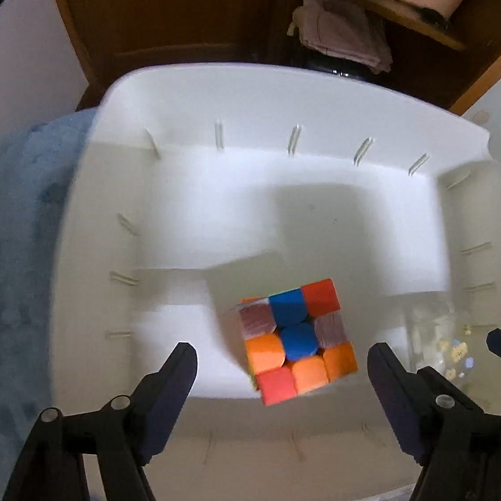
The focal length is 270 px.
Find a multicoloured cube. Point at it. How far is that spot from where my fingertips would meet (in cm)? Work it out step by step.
Where the fingertips would meet: pixel (278, 345), depth ≈ 13.1 cm
Multicoloured cube: pixel (297, 346), depth ≈ 14.2 cm
Ahead = object depth - fingertip depth = 14.2 - 13.1 = 1.1 cm
Right of the fingertips ≈ 1.0 cm
Down from the fingertips ≈ 0.4 cm
Straight-line distance = √(ahead² + right² + down²) = √(1.1² + 1.0² + 0.4²) = 1.5 cm
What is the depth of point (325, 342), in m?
0.145
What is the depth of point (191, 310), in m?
0.195
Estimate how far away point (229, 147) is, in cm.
22.1
